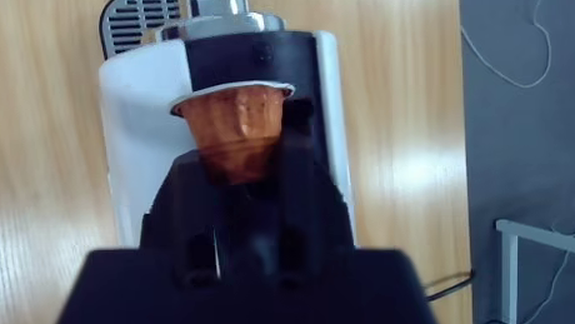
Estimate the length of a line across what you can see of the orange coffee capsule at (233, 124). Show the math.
Real span: about 2.8 cm
Endpoints: (231, 86), (238, 183)
Span in pixels = sqrt((238 - 231)^2 + (183 - 86)^2) = 97 px
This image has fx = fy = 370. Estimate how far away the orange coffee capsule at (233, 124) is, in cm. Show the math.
Depth = focal length * real span / span in pixels = 370 * 2.8 / 97 = 10.7 cm
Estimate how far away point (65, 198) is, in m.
0.31
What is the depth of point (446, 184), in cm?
46.0
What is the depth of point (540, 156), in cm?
169.1
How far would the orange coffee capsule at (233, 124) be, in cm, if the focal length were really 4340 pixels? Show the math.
Depth = focal length * real span / span in pixels = 4340 * 2.8 / 97 = 125.3 cm
